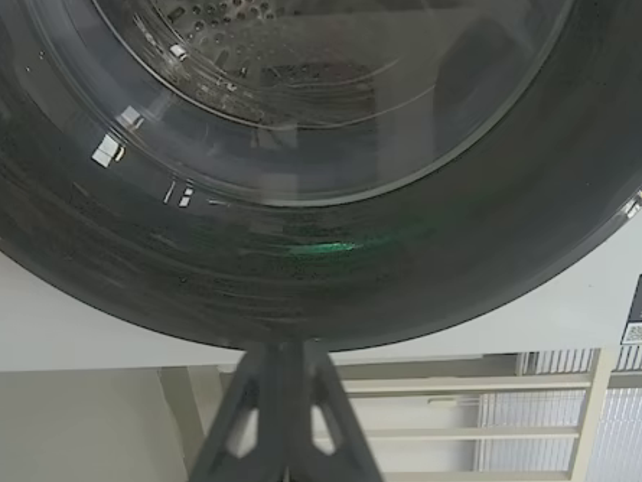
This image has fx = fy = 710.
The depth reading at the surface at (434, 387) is 1.88 m.
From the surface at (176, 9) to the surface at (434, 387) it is 1.59 m.
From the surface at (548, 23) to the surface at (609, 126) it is 0.06 m.
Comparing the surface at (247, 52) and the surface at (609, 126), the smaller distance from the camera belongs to the surface at (609, 126).
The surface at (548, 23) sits 0.39 m from the camera.
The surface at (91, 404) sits 1.25 m from the camera.
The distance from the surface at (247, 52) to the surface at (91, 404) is 0.97 m.
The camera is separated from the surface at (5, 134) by 0.40 m.
